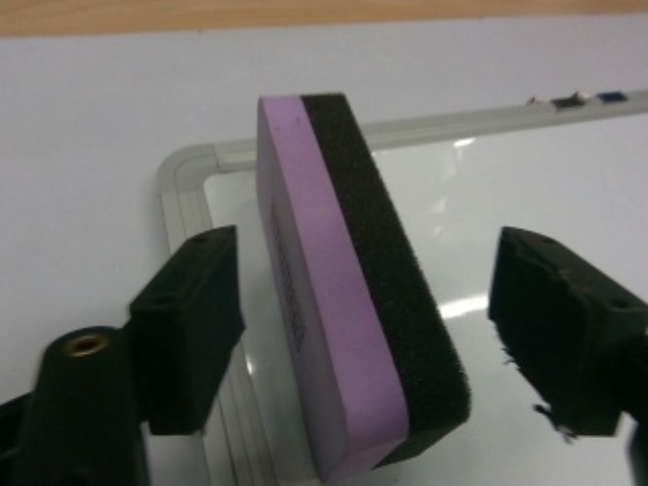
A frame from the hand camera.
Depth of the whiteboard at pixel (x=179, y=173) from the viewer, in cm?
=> Approximately 18.0 centimeters
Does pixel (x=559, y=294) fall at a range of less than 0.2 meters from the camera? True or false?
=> True
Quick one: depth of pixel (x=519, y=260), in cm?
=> Approximately 9.2 centimeters
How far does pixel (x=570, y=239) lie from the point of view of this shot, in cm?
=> Approximately 18.8 centimeters
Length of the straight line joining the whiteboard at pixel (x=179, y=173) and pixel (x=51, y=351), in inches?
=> Approximately 4.9 inches
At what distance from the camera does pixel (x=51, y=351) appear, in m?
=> Approximately 0.067 meters
